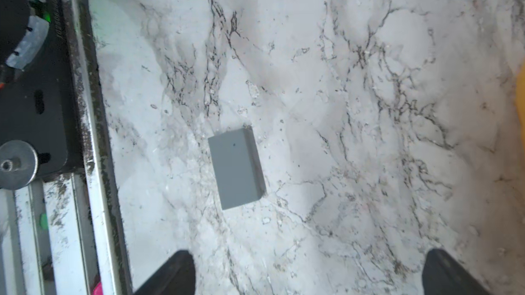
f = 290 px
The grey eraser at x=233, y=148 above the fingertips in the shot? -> Yes
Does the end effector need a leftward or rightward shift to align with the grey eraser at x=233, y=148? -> Left
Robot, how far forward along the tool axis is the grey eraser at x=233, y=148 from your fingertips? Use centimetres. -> 9.0 centimeters
